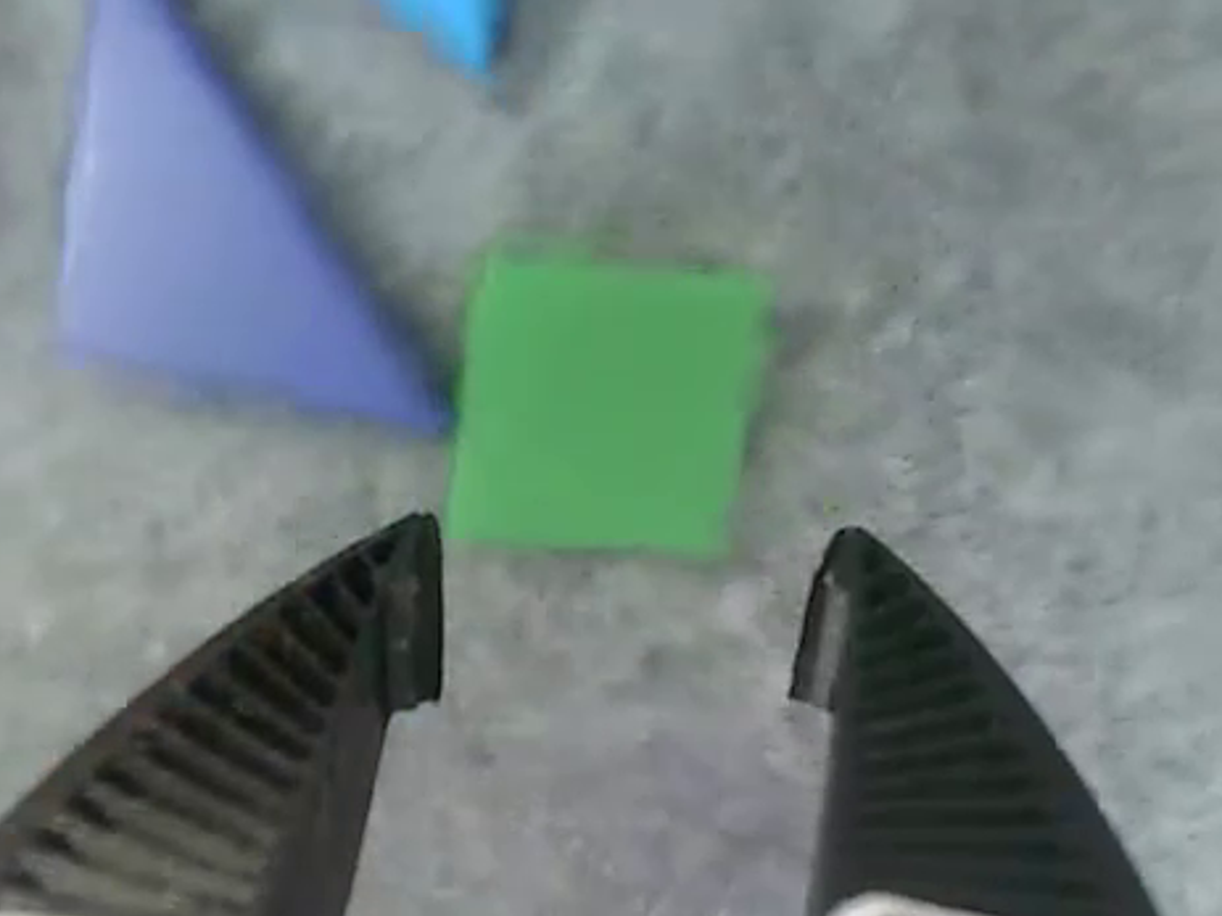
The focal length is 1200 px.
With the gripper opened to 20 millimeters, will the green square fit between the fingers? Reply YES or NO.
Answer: NO
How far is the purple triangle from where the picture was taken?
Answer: 135 millimeters
